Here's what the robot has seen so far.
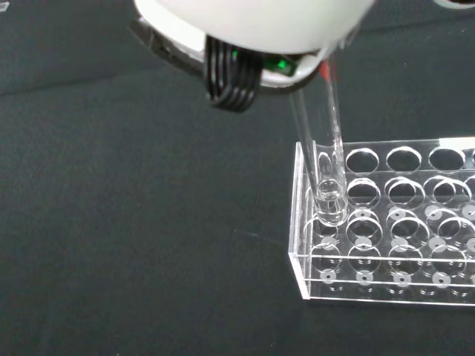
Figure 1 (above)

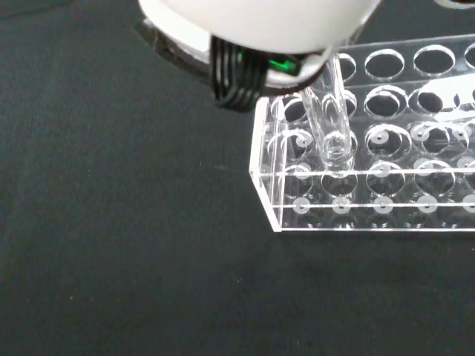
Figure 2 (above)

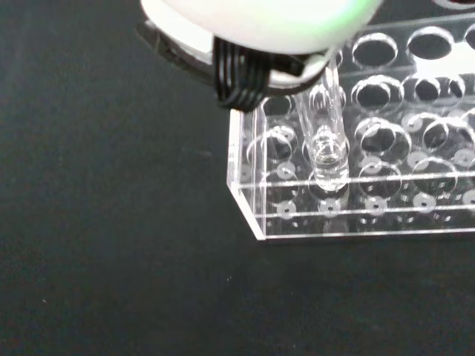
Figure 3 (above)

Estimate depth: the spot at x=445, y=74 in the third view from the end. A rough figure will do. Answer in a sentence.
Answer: In camera coordinates, the spot at x=445, y=74 in the third view from the end has a depth of 15 inches.
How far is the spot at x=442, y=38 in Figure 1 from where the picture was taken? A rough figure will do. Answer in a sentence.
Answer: The range from the camera to the spot at x=442, y=38 in Figure 1 is 16 inches.
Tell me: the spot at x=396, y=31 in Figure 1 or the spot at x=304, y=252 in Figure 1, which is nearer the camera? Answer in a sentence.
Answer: Between the spot at x=304, y=252 in Figure 1 and the spot at x=396, y=31 in Figure 1, the nearer to the camera turns out to be the spot at x=304, y=252 in Figure 1.
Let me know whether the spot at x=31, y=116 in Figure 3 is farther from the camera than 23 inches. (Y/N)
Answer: N
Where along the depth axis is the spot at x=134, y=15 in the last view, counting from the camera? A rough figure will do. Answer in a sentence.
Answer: The z-distance from the camera to the spot at x=134, y=15 in the last view is 14 inches.
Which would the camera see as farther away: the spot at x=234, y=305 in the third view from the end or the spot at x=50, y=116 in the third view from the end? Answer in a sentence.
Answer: Between the spot at x=234, y=305 in the third view from the end and the spot at x=50, y=116 in the third view from the end, the object deeper in the scene is the spot at x=50, y=116 in the third view from the end.
